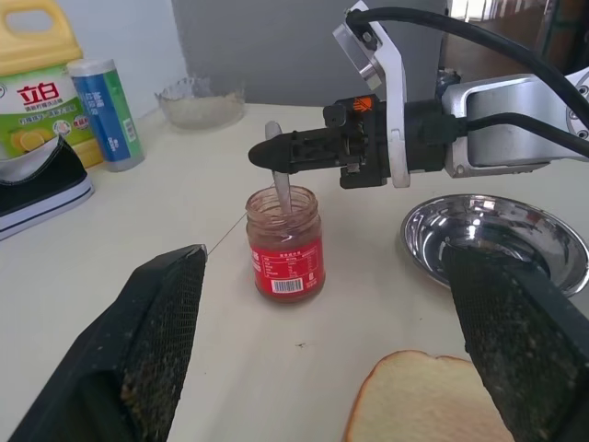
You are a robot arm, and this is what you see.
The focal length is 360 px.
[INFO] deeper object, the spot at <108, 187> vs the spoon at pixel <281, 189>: the spot at <108, 187>
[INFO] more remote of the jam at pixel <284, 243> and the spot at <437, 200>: the spot at <437, 200>
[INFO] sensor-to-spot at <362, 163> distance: 232 mm
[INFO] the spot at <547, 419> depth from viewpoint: 61 mm
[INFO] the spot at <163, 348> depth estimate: 69 mm
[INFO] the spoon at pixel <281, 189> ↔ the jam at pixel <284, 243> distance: 41 mm
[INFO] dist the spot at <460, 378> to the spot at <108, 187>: 471 mm
